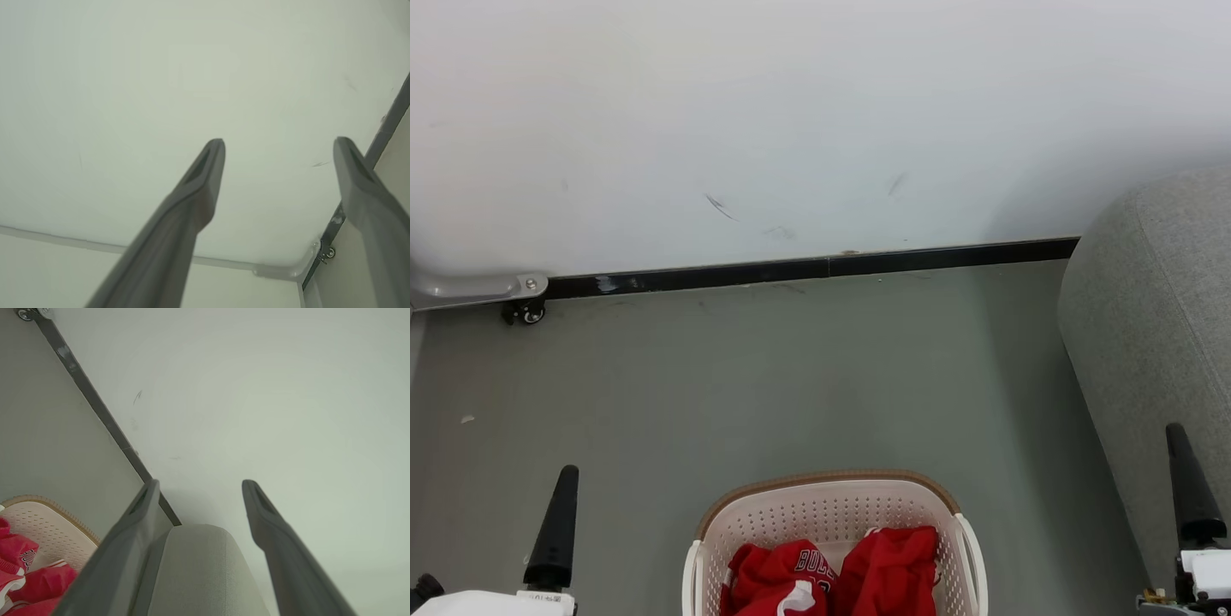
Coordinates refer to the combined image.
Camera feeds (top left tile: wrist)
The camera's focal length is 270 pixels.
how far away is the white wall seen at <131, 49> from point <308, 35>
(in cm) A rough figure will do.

42 centimeters

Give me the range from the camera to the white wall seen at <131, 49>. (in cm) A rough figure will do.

71 centimeters

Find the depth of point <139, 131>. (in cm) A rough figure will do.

83 centimeters

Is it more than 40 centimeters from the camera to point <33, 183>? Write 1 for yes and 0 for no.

1

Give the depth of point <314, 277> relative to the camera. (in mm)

1044 millimeters

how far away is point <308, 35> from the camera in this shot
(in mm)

626 millimeters

